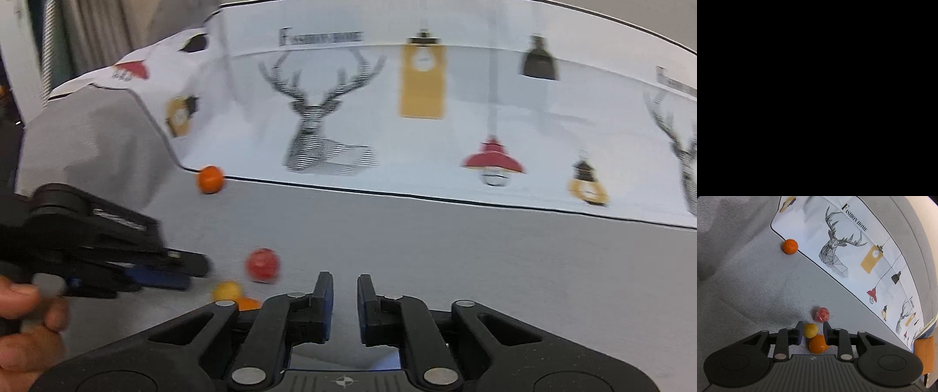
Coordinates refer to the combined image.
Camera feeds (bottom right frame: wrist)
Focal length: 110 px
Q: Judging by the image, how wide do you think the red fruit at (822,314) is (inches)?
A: Approx. 1.2in
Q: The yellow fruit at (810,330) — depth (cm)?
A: Approx. 18.9cm
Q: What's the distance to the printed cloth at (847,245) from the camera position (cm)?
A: Approx. 34.8cm
